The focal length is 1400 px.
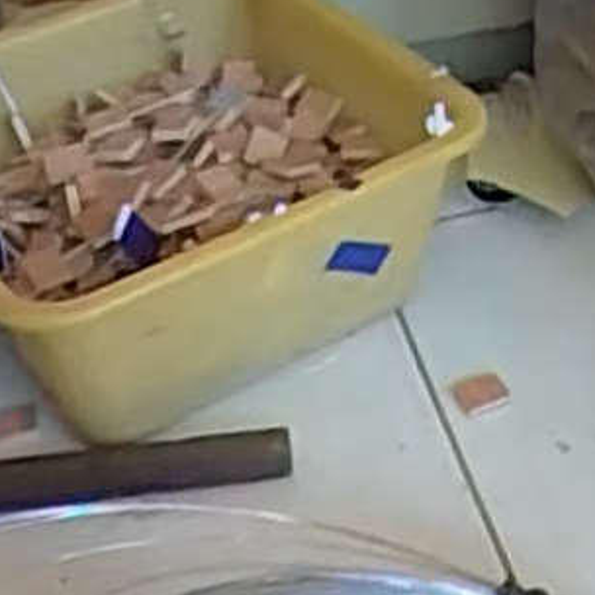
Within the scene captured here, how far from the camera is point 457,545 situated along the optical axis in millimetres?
658

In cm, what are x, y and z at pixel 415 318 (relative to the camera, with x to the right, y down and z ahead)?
(6.6, 1.1, 78.3)

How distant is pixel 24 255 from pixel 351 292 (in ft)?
0.568

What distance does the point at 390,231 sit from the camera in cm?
72.0

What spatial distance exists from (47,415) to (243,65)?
250 mm

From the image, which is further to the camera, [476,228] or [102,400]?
[476,228]

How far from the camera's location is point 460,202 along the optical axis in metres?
0.840

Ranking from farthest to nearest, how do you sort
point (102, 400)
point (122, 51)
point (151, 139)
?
point (122, 51) → point (151, 139) → point (102, 400)

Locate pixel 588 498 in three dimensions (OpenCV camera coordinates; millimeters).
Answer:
(137, 94, 666)

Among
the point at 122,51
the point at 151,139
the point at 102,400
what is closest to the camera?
the point at 102,400

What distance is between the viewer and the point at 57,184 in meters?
0.771

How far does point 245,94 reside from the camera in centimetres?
82.1

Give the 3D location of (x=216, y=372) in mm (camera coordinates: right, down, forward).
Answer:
(-40, 37, 716)

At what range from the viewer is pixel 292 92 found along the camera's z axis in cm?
81.6

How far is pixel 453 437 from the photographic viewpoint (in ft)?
2.329

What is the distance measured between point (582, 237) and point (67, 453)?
0.314m

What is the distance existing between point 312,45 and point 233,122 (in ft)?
0.288

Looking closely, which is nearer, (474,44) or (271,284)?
(271,284)

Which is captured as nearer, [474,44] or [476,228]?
[476,228]

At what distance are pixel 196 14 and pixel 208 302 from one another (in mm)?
260

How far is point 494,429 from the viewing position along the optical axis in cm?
70.7

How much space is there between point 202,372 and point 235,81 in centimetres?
21.4

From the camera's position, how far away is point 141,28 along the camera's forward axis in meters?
0.852
